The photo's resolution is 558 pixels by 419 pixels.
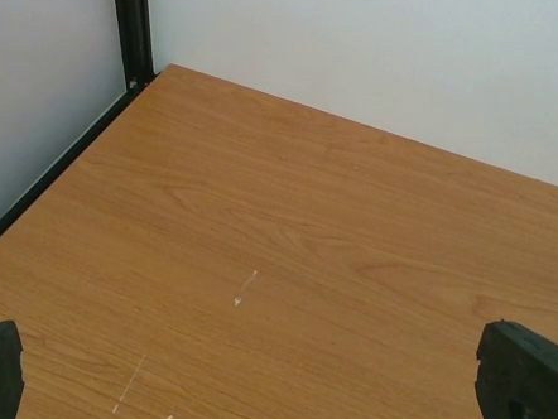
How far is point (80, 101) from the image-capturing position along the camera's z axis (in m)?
0.57

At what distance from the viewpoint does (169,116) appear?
1.872ft

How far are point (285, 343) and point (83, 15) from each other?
41.3 cm

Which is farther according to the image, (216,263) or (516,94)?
(516,94)

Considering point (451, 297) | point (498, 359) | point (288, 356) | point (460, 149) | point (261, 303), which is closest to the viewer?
point (498, 359)

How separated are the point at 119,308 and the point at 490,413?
1.177 feet

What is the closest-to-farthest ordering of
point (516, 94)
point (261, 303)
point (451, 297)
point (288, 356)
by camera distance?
point (288, 356)
point (261, 303)
point (451, 297)
point (516, 94)

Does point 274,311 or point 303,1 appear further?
point 303,1

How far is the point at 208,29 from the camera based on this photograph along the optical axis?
58.2 centimetres

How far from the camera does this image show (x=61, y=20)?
49.4cm

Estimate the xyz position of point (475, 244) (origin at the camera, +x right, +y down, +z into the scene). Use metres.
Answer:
(0.193, 0.034, 0.503)

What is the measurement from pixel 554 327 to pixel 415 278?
12.3cm

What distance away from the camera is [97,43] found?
0.57m

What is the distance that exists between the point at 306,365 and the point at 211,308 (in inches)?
3.53

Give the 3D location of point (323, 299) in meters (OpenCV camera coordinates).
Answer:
(0.038, 0.078, 0.440)

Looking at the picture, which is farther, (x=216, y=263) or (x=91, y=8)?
(x=91, y=8)

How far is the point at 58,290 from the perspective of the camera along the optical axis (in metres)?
0.41

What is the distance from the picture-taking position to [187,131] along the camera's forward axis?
0.56 meters

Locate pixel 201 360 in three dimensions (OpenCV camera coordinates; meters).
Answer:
(-0.061, 0.117, 0.390)

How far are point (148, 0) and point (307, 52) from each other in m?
0.21

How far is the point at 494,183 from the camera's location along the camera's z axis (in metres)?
0.56

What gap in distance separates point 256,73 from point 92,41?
20.0 cm

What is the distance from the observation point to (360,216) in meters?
0.51
